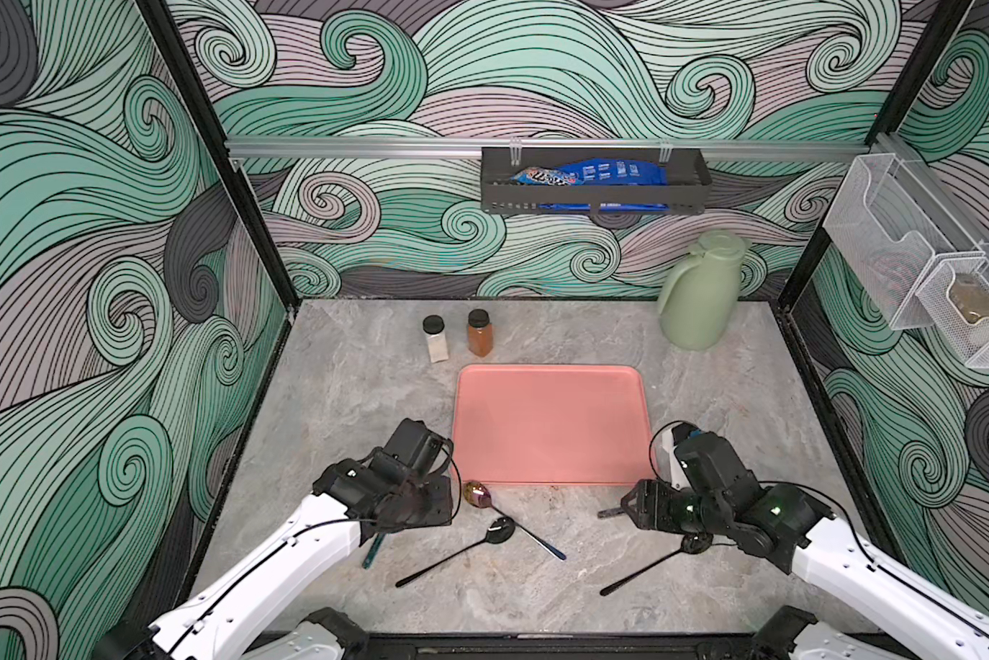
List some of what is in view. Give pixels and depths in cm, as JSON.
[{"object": "orange spice jar", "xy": [480, 329], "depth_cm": 106.9}, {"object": "white spice jar", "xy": [433, 324], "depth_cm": 105.9}]
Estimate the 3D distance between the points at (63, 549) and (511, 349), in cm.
77.4
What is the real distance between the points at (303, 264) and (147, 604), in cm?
70.7
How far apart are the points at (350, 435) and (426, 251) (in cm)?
44.5
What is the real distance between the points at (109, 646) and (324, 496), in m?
0.195
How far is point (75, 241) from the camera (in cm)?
66.7
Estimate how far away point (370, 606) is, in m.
0.810
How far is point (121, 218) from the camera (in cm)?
74.5
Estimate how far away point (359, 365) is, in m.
1.116
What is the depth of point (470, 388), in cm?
107.0
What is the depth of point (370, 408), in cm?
104.7
